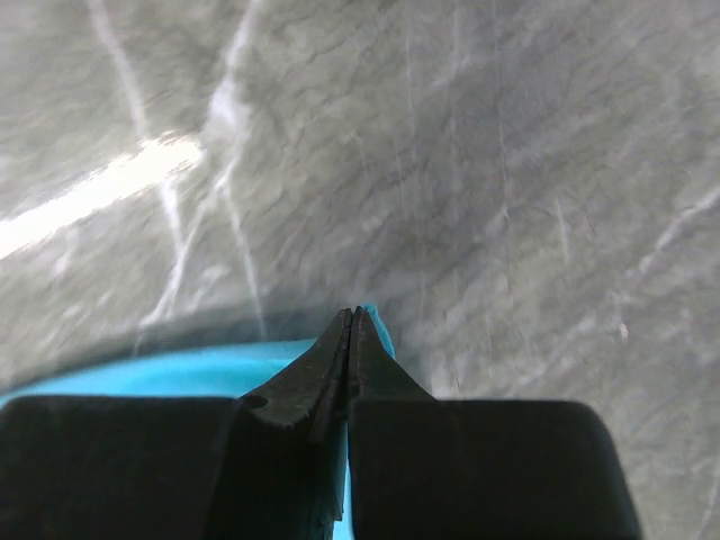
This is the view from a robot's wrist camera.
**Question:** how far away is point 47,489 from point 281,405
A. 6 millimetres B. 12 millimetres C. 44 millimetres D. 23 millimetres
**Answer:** C

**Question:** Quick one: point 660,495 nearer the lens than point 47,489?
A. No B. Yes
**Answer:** A

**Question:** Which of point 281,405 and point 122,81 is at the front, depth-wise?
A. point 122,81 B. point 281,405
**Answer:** B

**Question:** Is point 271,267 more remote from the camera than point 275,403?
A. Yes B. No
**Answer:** A

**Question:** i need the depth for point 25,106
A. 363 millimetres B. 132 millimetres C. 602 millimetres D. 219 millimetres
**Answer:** B

